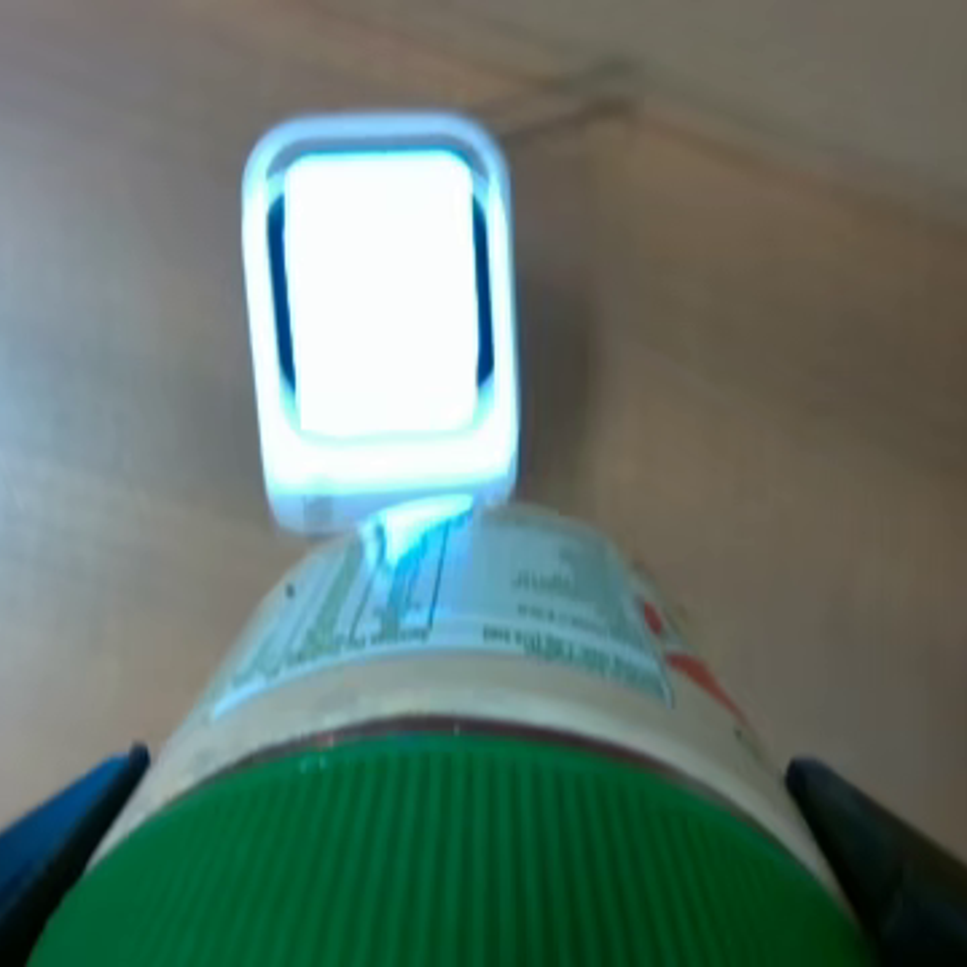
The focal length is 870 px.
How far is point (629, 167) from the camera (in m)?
0.39
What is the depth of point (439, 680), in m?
0.07
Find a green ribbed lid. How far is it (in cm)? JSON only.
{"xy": [447, 850], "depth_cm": 5.8}
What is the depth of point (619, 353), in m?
0.38
